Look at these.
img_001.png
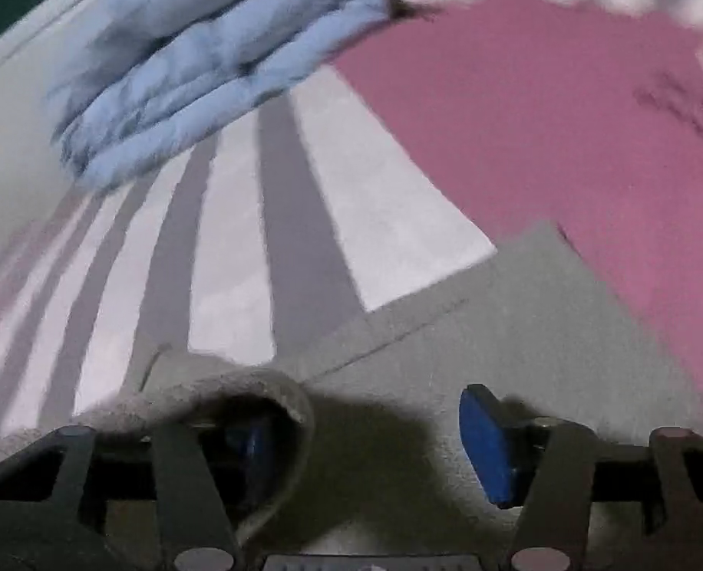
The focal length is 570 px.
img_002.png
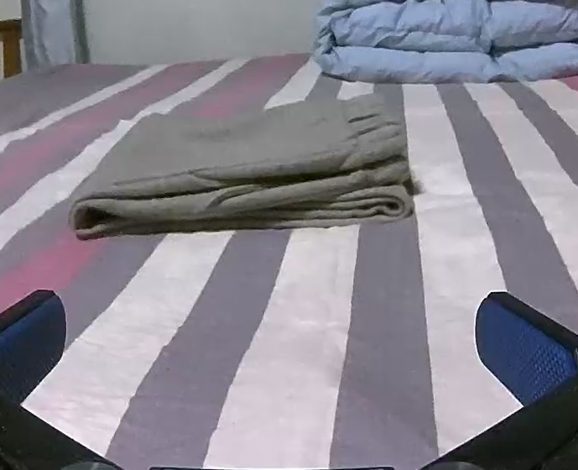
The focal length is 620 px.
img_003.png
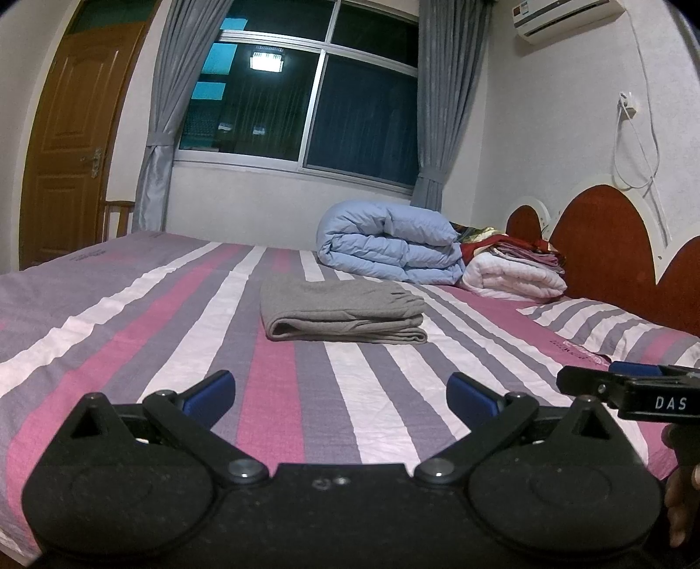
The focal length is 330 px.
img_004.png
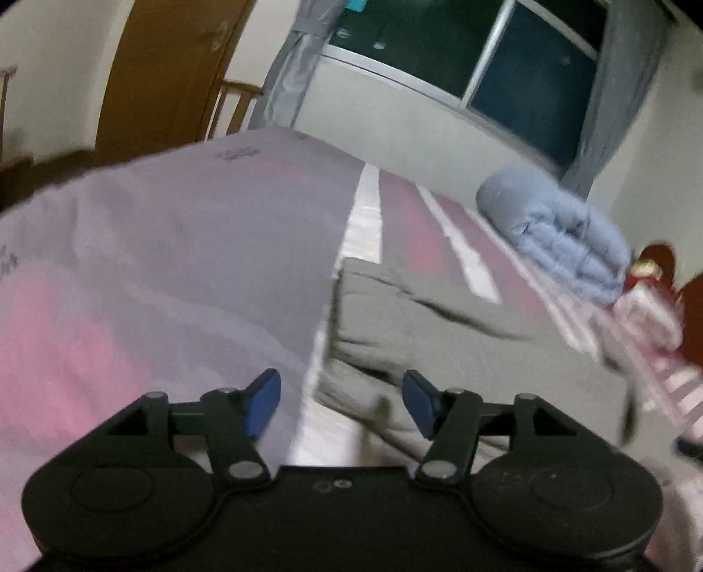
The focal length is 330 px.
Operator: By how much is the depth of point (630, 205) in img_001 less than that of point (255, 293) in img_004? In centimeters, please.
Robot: 4.4 centimetres
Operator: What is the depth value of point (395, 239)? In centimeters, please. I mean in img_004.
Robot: 51.4 centimetres
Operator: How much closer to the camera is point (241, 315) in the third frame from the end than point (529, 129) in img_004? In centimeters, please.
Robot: 109.9 centimetres
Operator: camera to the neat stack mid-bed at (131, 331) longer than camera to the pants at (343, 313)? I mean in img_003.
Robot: no
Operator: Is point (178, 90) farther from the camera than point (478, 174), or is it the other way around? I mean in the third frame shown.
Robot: point (478, 174)
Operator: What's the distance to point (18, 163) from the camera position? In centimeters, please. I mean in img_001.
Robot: 156.2 centimetres
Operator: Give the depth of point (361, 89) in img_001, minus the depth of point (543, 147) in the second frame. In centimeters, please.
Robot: -10.4 centimetres
